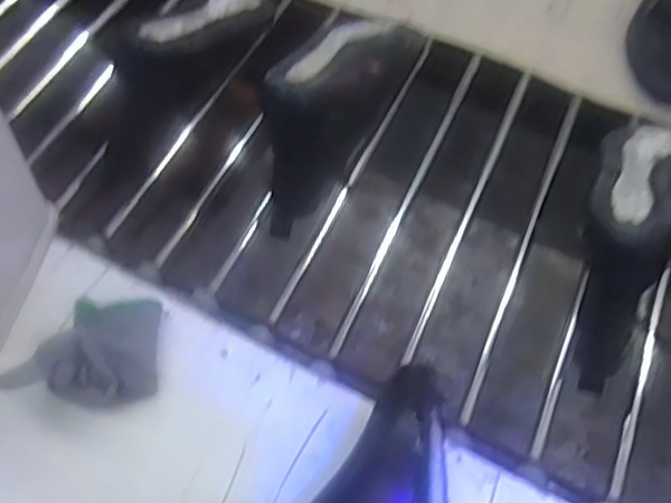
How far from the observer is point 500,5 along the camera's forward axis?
0.84 metres

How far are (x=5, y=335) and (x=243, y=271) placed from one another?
20.4 centimetres

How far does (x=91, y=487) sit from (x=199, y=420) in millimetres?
86

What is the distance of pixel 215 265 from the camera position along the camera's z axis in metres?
0.64

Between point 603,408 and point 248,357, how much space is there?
396 mm

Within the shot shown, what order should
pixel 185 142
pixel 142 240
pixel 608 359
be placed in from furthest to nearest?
pixel 185 142
pixel 142 240
pixel 608 359

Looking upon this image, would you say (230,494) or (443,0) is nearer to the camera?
(230,494)

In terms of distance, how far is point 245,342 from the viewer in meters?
0.56

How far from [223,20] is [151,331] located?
0.32 metres

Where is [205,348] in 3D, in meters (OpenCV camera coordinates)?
(-0.102, 0.074, 0.553)

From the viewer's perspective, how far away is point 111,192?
26.59 inches

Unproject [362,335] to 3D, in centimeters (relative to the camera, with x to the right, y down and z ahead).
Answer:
(2.8, 9.1, 79.2)

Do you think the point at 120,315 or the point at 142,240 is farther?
the point at 142,240

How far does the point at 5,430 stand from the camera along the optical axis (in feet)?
1.67

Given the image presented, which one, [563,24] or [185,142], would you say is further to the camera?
[563,24]

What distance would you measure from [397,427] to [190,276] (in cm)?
25.6

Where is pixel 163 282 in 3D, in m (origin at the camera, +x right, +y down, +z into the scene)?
(-0.152, 0.027, 0.626)

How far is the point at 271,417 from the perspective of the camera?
0.53 metres

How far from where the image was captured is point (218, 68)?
0.72m

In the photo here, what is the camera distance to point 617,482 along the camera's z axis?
0.56m

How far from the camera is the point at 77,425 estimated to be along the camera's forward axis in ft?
1.68

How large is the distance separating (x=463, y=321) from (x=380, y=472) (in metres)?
0.39

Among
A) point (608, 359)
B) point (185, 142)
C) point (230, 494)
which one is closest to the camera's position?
point (230, 494)
